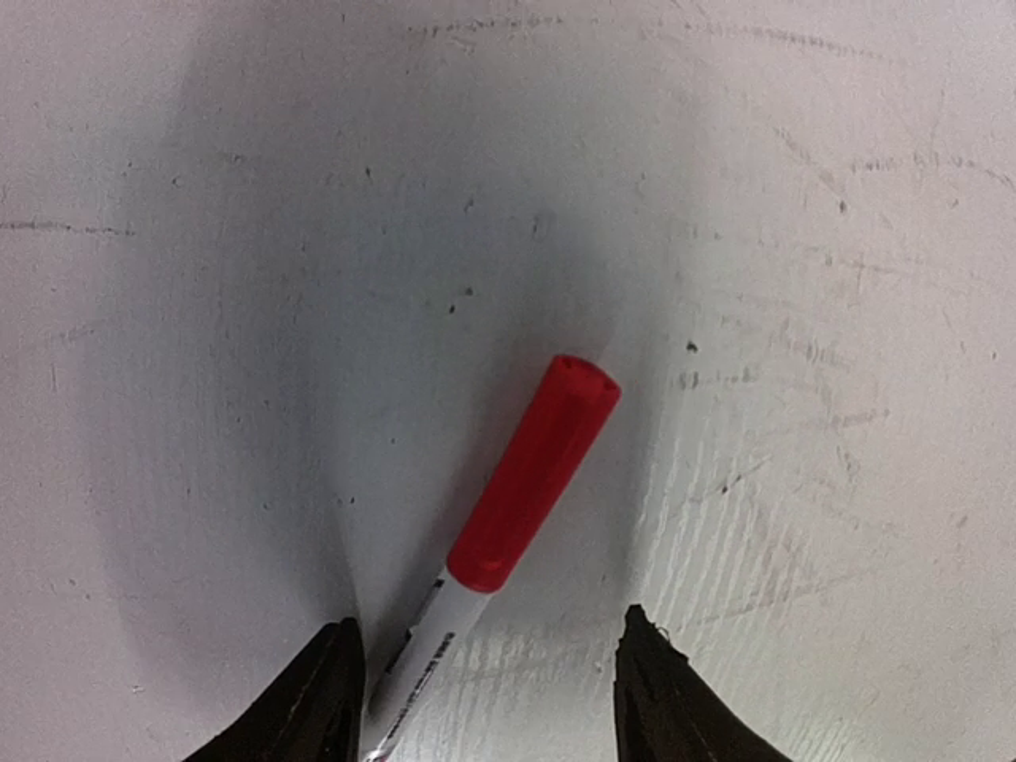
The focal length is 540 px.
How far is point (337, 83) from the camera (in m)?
0.08
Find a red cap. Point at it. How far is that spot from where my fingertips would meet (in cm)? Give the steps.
Where the fingertips would meet: at (496, 644), depth ≈ 9.4 cm
Red cap: at (573, 404), depth ≈ 8.8 cm
Ahead = object depth − fingertip depth = 8.8 − 9.4 = -0.6 cm
Right of the fingertips ≈ 1.3 cm
Down from the fingertips ≈ -4.6 cm
Straight-line distance = √(ahead² + right² + down²) = √((-0.6)² + 1.3² + (-4.6)²) = 4.8 cm
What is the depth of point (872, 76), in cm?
9.1
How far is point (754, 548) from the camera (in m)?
0.11
